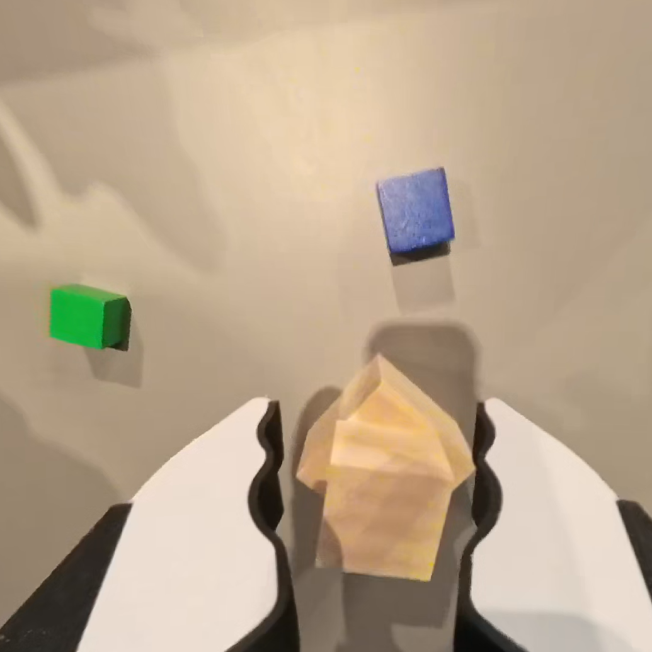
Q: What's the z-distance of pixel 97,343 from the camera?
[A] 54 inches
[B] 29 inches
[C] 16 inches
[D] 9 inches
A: D
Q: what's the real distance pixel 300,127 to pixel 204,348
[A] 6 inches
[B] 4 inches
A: B
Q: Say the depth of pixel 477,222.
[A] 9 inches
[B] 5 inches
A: A
